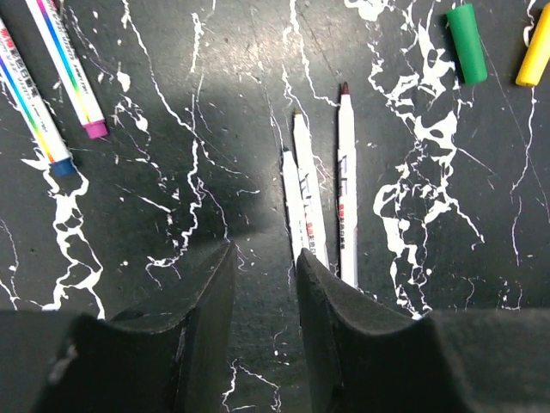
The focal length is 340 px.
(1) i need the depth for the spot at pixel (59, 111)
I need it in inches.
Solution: 6.6 inches
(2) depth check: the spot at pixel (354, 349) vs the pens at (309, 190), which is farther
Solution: the pens at (309, 190)
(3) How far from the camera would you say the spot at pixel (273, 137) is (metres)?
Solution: 0.187 metres
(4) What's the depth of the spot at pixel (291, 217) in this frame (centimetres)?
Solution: 19.9 centimetres
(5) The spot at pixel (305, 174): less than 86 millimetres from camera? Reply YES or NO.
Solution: NO
